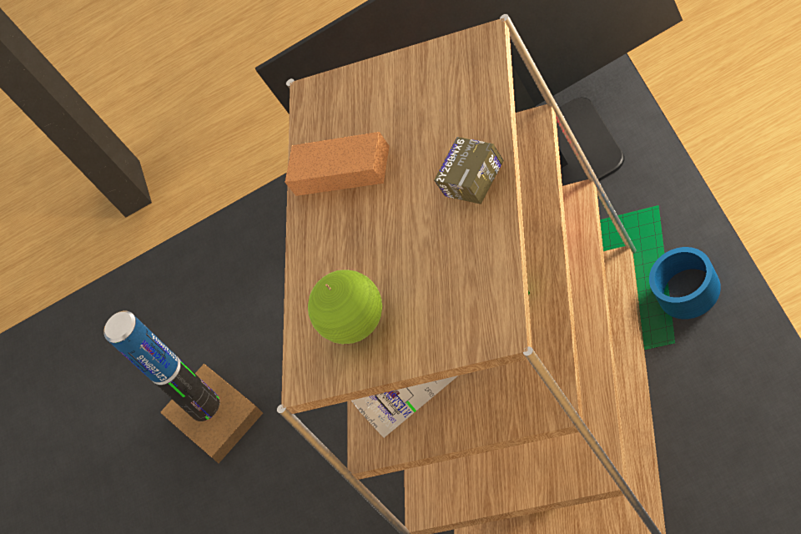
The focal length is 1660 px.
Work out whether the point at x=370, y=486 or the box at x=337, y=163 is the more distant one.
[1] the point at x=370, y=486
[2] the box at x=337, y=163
[1]

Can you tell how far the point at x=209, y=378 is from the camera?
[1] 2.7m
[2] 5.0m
[1]

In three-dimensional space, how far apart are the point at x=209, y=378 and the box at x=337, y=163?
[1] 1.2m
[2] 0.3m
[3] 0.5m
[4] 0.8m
[4]

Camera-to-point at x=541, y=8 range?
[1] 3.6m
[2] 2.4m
[2]

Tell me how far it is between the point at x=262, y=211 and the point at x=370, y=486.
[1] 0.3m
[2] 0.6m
[2]

